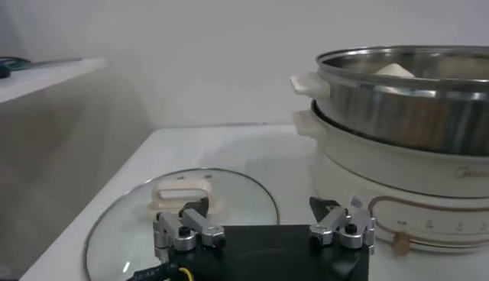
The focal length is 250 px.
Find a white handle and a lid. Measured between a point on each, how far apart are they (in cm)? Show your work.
White handle: pixel (309, 86), depth: about 33.2 cm
Lid: pixel (119, 250), depth: about 34.5 cm
Offset across the image: about 34.2 cm
Depth offset = 34.5 - 33.2 = 1.3 cm
Straight-line distance = sqrt(offset across the image^2 + depth offset^2) = sqrt(34.2^2 + 1.3^2) = 34.2 cm
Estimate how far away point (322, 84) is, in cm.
32.5
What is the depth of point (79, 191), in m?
0.857
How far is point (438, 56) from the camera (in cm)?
43.1
